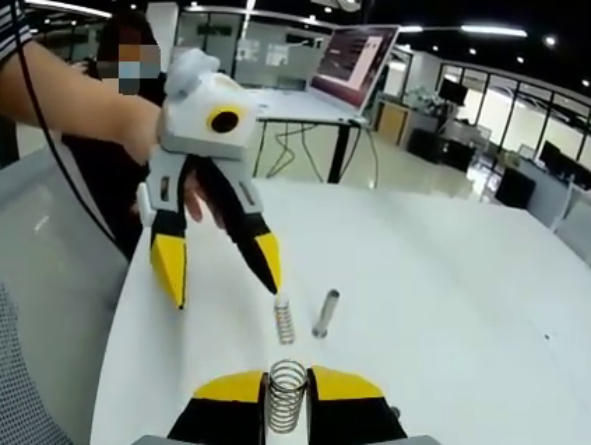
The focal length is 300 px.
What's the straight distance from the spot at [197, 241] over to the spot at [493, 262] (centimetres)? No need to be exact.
55 centimetres
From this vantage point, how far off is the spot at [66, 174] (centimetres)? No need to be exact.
23 centimetres
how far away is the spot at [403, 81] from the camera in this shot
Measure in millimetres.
5234 millimetres
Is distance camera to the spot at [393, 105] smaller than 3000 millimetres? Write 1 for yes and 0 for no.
0
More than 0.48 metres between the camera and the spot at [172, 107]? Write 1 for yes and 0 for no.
0
